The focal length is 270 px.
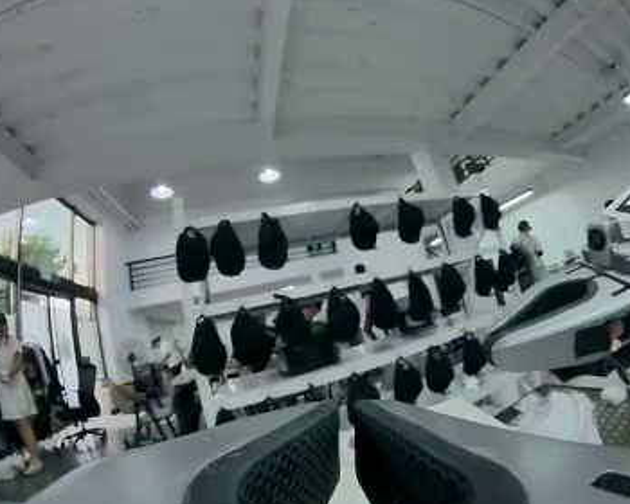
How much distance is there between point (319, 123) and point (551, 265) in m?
5.175

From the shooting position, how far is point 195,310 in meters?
1.158

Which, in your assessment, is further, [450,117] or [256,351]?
[450,117]

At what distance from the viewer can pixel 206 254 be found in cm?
121.9

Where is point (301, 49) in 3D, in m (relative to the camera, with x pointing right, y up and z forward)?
(-0.108, 1.313, 1.554)

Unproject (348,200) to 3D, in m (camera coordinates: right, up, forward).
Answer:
(0.181, 0.284, 1.473)

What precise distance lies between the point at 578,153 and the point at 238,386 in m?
5.417

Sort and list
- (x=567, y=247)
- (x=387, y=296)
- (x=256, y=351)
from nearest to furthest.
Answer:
1. (x=256, y=351)
2. (x=387, y=296)
3. (x=567, y=247)

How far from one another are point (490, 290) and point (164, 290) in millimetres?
6703

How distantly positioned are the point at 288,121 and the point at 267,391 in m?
1.996

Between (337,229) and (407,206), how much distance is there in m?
0.547

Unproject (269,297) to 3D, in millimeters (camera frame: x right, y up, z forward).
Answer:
(-213, -210, 1238)

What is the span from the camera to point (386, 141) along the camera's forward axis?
2298mm

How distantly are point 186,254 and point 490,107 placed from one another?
2686 mm

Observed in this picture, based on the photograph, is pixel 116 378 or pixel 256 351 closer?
pixel 256 351

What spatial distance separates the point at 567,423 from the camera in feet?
1.756

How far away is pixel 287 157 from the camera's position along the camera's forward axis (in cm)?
223.3

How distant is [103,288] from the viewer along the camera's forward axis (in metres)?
5.061

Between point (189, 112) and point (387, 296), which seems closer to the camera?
point (387, 296)

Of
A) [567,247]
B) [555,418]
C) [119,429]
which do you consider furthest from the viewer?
[567,247]

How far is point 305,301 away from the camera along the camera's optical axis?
1.350m

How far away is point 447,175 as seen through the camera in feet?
7.623

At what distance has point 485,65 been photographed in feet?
5.913
